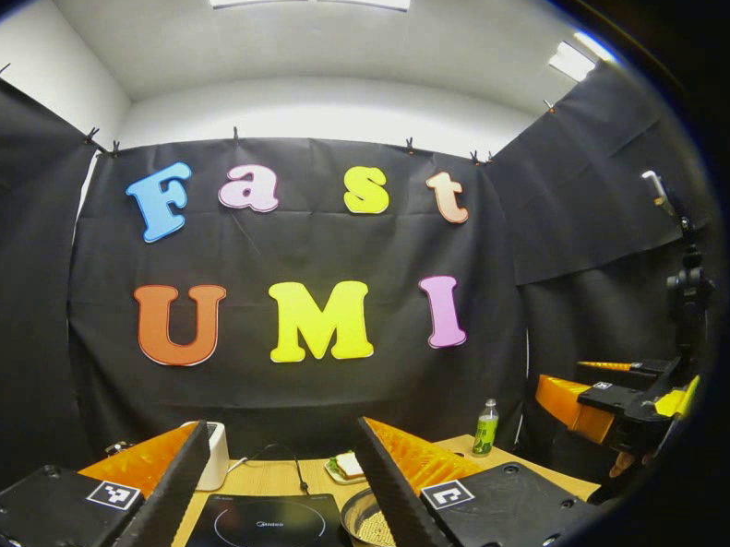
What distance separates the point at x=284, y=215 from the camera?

roughly 1069 millimeters

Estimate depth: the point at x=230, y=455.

roughly 705 millimeters

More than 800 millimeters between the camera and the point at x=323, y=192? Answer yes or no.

yes

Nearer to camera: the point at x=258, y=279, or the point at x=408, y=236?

the point at x=258, y=279

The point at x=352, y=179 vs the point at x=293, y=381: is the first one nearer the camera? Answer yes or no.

no

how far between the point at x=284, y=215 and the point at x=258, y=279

roughly 302 millimeters

